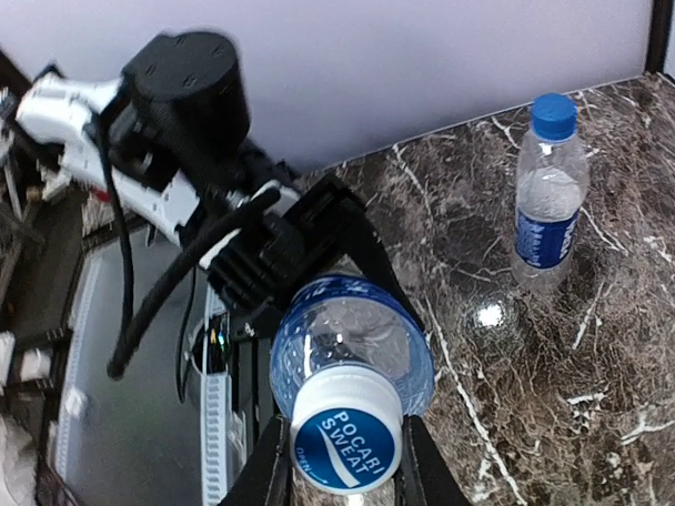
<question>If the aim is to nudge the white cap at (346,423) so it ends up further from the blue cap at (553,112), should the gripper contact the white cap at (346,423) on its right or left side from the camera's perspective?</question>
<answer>right</answer>
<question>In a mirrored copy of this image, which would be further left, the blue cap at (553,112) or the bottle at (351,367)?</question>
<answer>the blue cap</answer>
